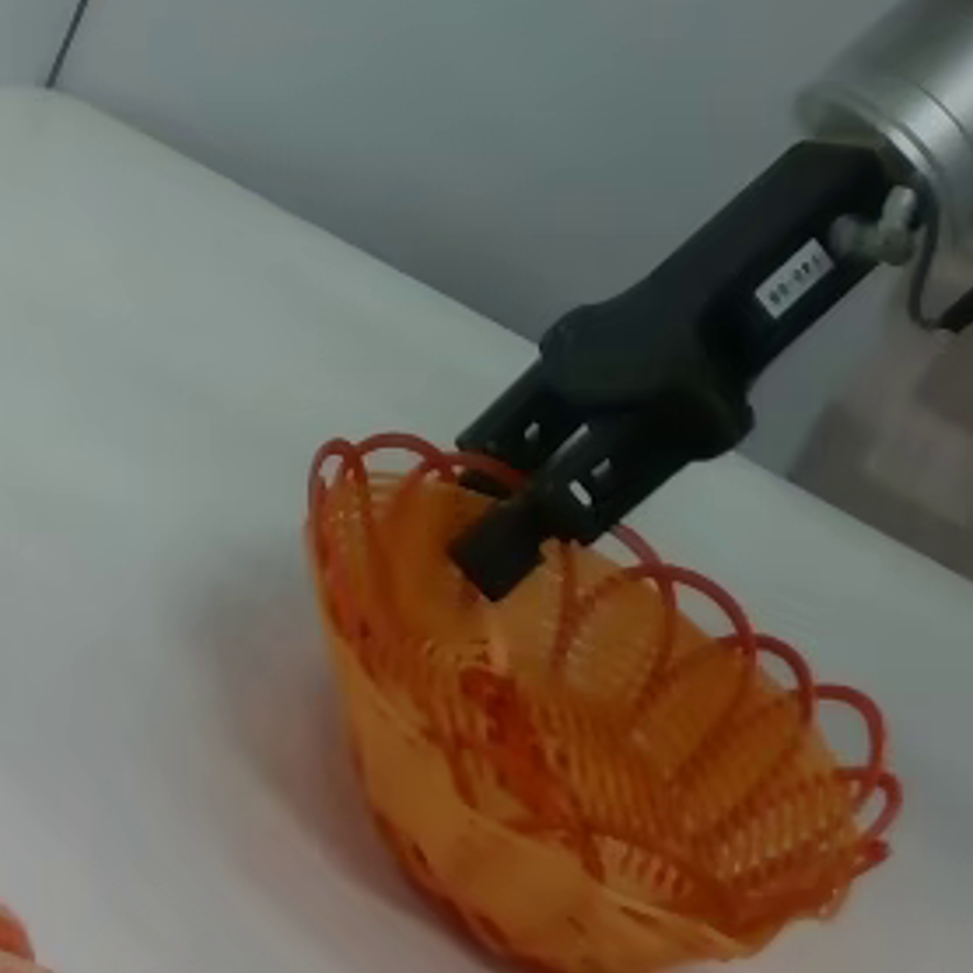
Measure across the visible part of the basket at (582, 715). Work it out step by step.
True span ≈ 12.5 cm
Edges: (309, 547), (802, 916)
Span in pixels = sqrt((802 - 309)^2 + (916 - 547)^2) = 616 px
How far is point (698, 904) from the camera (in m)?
0.411
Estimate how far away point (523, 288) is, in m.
0.909
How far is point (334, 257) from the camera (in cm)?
86.7
